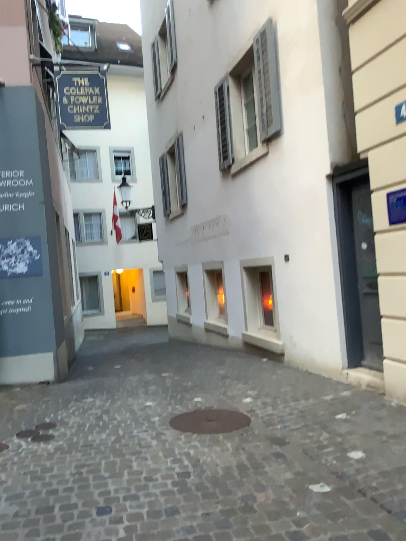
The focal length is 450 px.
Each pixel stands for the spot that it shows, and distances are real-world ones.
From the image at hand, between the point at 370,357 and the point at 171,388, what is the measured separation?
2140mm

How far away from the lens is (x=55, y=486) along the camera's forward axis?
104 inches

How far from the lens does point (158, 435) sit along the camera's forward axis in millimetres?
3443

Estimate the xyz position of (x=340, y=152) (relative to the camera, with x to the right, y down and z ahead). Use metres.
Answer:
(1.40, -1.14, 4.52)

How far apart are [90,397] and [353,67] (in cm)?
415

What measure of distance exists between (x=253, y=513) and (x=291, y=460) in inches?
26.7

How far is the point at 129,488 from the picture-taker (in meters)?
2.59

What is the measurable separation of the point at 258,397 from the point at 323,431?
1.16 m

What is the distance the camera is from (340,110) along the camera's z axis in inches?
174

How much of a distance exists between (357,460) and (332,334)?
2.11m

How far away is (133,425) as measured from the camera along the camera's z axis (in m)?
3.71

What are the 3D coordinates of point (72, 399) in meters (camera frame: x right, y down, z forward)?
(-1.34, 1.39, 4.61)

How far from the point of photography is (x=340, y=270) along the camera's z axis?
4742 millimetres

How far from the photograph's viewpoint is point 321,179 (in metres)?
4.83

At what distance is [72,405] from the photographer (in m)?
4.35

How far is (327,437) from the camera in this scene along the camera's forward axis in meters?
3.21

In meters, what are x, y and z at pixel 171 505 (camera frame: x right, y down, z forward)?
(-0.16, 1.29, 2.40)

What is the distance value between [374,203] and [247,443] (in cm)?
234
